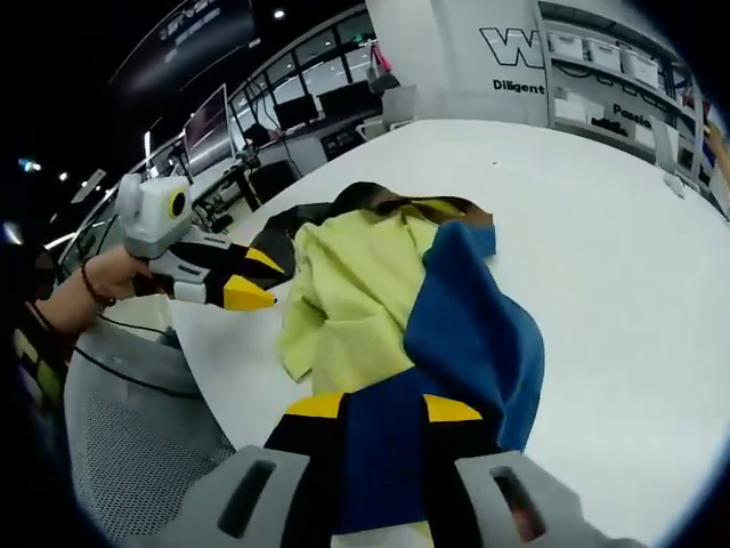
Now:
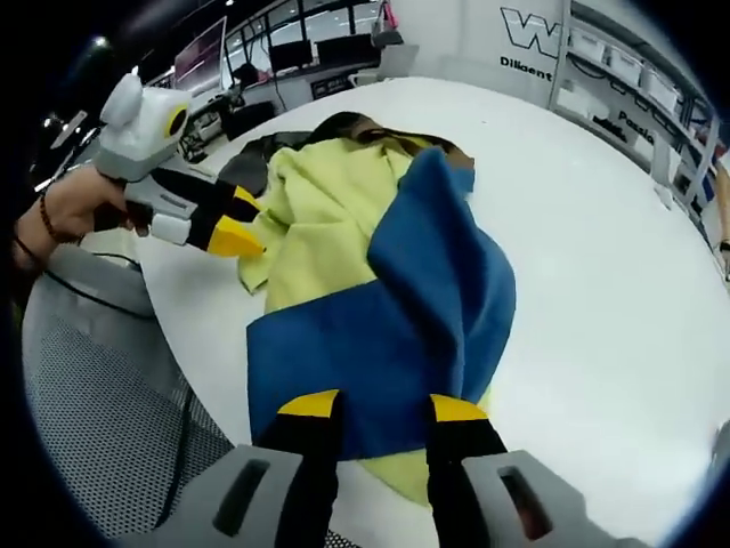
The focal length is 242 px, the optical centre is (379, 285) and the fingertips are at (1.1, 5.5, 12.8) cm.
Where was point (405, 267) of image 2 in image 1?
[440, 352]
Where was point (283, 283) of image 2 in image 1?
[327, 376]
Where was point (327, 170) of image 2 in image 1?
[352, 248]
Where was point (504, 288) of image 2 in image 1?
[536, 359]
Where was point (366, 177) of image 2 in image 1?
[391, 253]
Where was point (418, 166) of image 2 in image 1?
[441, 242]
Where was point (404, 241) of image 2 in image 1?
[437, 325]
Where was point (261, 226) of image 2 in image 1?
[297, 314]
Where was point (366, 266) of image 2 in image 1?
[403, 354]
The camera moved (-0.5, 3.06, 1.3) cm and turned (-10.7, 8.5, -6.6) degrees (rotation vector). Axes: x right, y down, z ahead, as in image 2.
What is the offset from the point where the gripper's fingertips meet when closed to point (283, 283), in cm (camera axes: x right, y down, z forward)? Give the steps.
Match in image 1: (327, 376)
Lens distortion: too large to triangulate
Depth ~ 15.2 cm
Right of the camera ~ -6.4 cm
Down from the camera ~ -0.1 cm
From the fingertips = (right, down, depth) - fingertips = (-6.4, -0.1, 15.2) - (1.1, 5.5, 12.8) = (-7.5, -5.6, 2.4) cm
Between the fingers? no
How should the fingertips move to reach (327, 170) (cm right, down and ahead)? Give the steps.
Match in image 1: (352, 248)
Lens distortion: too large to triangulate
Depth ~ 25.0 cm
Right of the camera ~ -5.9 cm
Down from the camera ~ -13.2 cm
From the fingertips = (right, down, depth) - fingertips = (-5.9, -13.2, 25.0) - (1.1, 5.5, 12.8) = (-7.0, -18.7, 12.2) cm
Between the fingers? no
